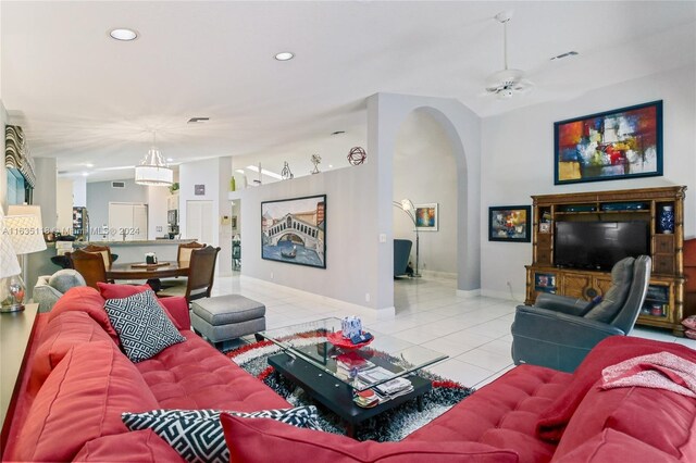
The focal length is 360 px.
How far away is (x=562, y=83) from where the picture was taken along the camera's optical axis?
16.0 feet

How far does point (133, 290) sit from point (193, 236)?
23.4 ft

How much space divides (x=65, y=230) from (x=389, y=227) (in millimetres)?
7451

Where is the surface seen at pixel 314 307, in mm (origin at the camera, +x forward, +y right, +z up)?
(5594, -514, -1170)

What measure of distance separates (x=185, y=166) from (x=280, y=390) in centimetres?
849

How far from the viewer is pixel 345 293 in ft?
18.1

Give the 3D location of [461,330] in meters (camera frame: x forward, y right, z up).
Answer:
(4.27, 1.34, -1.17)

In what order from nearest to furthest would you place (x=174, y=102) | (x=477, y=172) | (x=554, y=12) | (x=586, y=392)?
1. (x=586, y=392)
2. (x=554, y=12)
3. (x=174, y=102)
4. (x=477, y=172)

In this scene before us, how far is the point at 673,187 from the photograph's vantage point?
407 cm

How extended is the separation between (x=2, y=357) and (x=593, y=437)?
7.11ft

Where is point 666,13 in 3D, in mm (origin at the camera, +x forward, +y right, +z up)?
(3316, 2920, 2002)

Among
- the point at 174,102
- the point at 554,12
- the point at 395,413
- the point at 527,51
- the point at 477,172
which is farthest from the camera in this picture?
the point at 477,172

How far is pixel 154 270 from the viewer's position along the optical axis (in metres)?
4.53

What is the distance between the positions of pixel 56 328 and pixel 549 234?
5563 millimetres

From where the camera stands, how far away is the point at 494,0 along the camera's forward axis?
294cm

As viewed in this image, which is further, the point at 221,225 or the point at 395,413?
the point at 221,225

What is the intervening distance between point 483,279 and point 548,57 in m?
3.62

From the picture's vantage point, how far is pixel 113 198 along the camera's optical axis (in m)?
12.6

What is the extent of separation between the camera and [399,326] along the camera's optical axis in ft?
14.8

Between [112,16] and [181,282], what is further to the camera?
[181,282]

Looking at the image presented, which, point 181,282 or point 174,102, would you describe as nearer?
point 174,102

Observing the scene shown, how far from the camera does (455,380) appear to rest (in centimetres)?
286

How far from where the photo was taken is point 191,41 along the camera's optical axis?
10.4 ft
